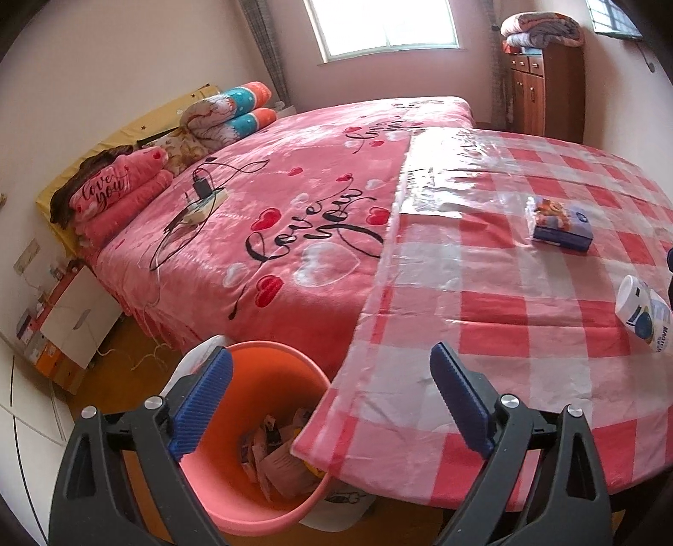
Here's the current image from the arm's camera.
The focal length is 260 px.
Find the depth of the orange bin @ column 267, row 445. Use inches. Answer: 12.2 inches
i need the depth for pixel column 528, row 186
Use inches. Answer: 10.3 inches
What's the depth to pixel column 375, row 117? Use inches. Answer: 40.0 inches
